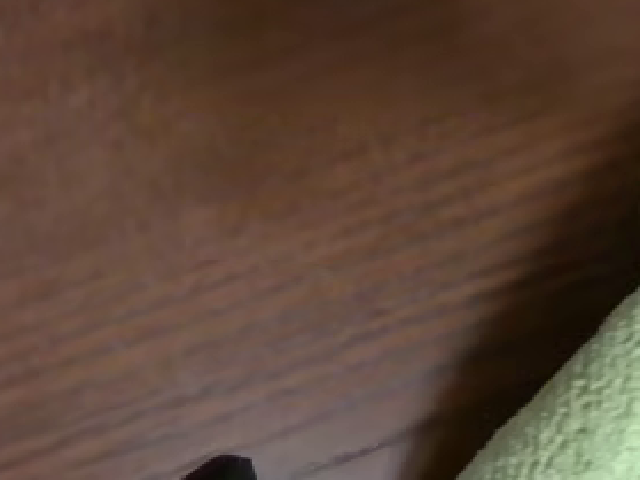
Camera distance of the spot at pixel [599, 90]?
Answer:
176 mm or so.
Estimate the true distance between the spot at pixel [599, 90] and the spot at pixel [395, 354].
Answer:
Straight line: 83 mm.
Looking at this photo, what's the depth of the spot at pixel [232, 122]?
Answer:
Estimated at 181 mm.
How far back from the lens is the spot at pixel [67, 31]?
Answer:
The camera is 182 mm from the spot at pixel [67, 31].
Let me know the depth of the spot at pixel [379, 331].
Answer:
Depth: 183 mm.
